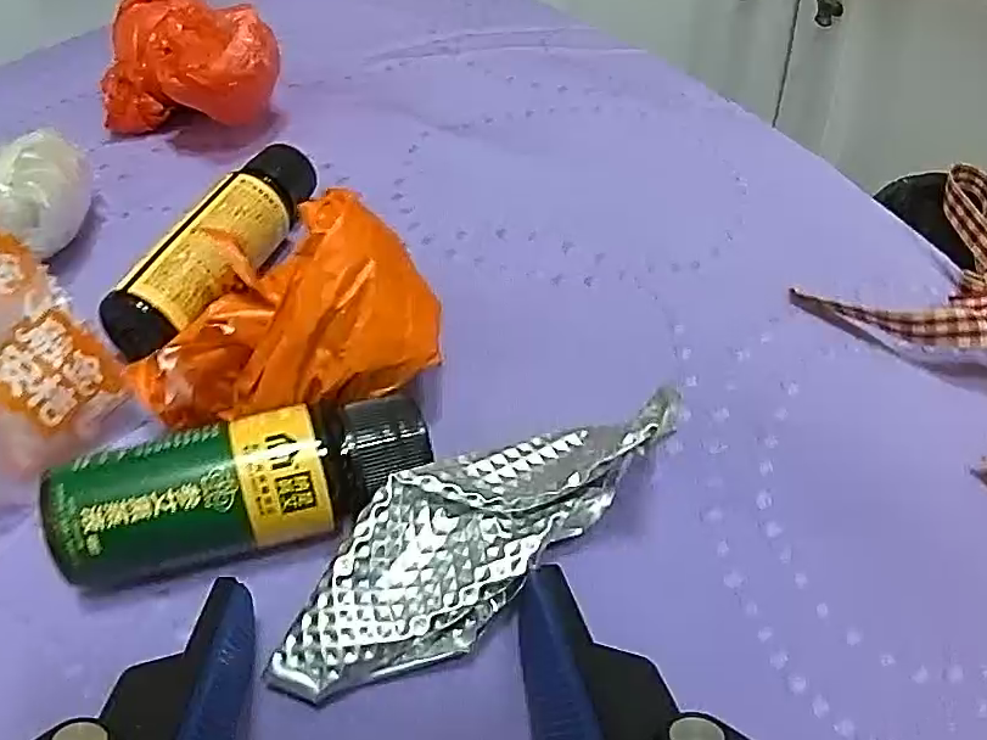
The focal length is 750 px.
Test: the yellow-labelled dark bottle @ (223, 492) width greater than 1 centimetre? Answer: Yes
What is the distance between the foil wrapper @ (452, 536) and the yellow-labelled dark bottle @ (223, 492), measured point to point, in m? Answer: Roughly 0.039 metres
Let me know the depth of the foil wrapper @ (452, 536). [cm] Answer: Roughly 12.3 centimetres
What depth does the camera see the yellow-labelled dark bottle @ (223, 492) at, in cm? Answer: Roughly 12.3 centimetres
